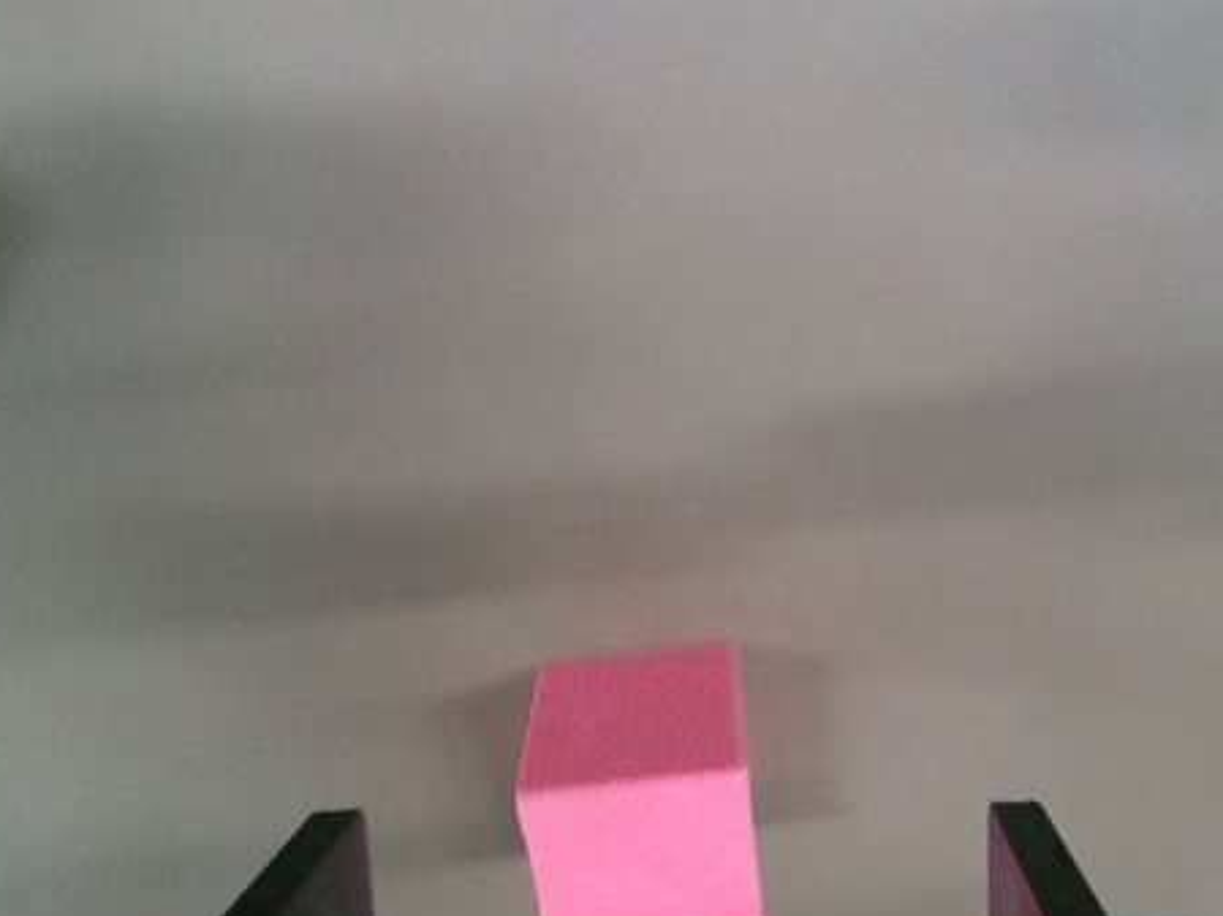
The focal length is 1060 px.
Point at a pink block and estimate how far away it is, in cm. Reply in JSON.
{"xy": [634, 800], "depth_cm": 25.0}
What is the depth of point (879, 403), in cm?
27.8
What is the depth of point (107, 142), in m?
0.233
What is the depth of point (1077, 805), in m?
0.350
